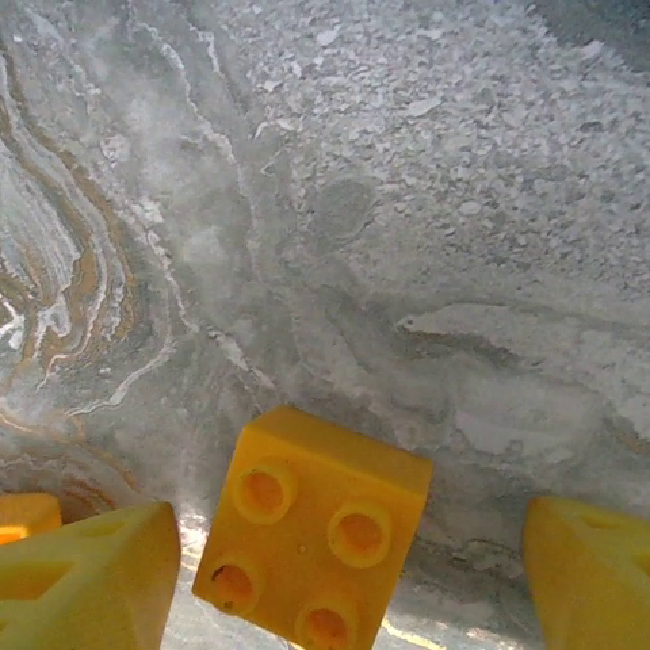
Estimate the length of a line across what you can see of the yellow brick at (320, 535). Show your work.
True span ≈ 3.1 cm
Edge pixels: (221, 498), (402, 567)
Span in pixels = √((402 - 221)² + (567 - 498)²) = 194 px
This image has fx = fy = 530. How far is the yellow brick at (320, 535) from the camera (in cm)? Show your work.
Distance = focal length · true span / span in pixels = 530 · 3.1 / 194 = 8.5 cm
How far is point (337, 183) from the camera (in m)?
0.100
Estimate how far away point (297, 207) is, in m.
0.102
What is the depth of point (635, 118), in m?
0.088
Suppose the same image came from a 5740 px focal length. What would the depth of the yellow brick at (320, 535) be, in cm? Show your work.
Distance = focal length · true span / span in pixels = 5740 · 3.1 / 194 = 91.7 cm
